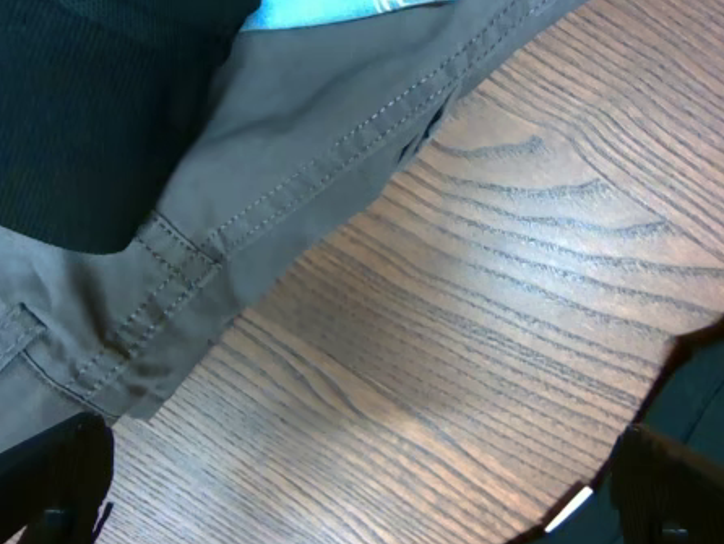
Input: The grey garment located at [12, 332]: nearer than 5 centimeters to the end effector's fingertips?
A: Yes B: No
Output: B
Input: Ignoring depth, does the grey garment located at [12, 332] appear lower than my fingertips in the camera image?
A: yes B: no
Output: B
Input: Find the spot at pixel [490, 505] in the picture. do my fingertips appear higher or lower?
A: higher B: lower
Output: A
